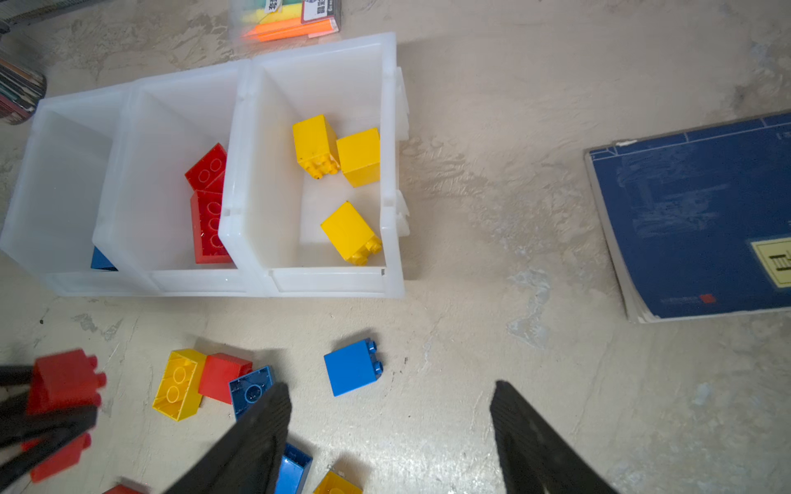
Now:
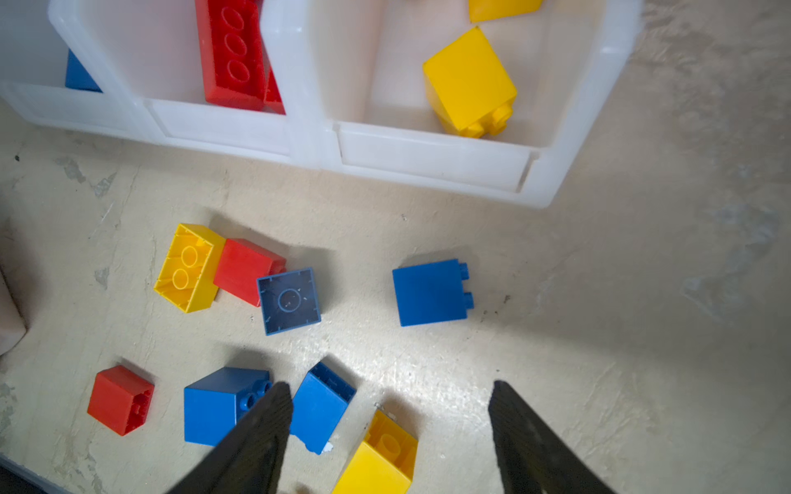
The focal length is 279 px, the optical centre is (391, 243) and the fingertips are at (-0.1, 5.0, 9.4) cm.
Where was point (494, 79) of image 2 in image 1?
[361, 228]
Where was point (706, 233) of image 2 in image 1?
[513, 291]
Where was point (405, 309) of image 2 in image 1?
[335, 383]
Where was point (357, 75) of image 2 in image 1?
[285, 233]
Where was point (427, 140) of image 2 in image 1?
[324, 272]
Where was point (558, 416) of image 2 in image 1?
[455, 442]
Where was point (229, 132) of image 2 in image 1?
[206, 283]
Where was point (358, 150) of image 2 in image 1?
[286, 283]
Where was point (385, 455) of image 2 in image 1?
out of view
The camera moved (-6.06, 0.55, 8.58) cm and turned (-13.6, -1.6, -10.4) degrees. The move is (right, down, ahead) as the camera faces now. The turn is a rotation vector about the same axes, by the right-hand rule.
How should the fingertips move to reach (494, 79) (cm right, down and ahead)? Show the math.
In image 1: (361, 228)
Lens distortion: small
Without the rotation = (361, 228) rotated by (13.6, 1.6, 10.4) degrees = (377, 155)
Parallax in x = 377 - 494 = -117 px
Pixels from centre = 377 - 391 = -14 px
Depth = (focal length * move right - pixels from centre * move ahead) / parallax = (279 * (-6.06) - (-14) * 8.58) / (-117) = (-1690.74 - (-120.12)) / (-117) = -1570.62 / (-117) = 13.4 cm
Right of the camera: about 5.0 cm
Down from the camera: about -7.4 cm
Offset = (right, down, depth) - fingertips = (5.0, -7.4, 13.4) - (-0.1, 5.0, 9.4) = (5.1, -12.4, 4.0) cm
Would closing now pinch that exact spot? no
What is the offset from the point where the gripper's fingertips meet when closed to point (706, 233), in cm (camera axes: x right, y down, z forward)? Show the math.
In image 1: (513, 291)
Lens distortion: small
Without the rotation = (513, 291) rotated by (13.6, 1.6, 10.4) degrees = (515, 247)
Parallax in x = 515 - 706 = -191 px
Pixels from centre = 515 - 391 = 124 px
Depth = (focal length * move right - pixels from centre * move ahead) / parallax = (279 * (-6.06) - 124 * 8.58) / (-191) = (-1690.74 - 1063.92) / (-191) = -2754.66 / (-191) = 14.4 cm
Right of the camera = (x - centre x) * depth / focal length = (706 - 391) * 14.4 / 279 = 16.3 cm
Down from the camera = (y - centre y) * depth / focal length = (233 - 243) * 14.4 / 279 = -0.5 cm
Offset = (right, down, depth) - fingertips = (16.3, -0.5, 14.4) - (-0.1, 5.0, 9.4) = (16.4, -5.5, 5.0) cm
Would closing now pinch that exact spot? no
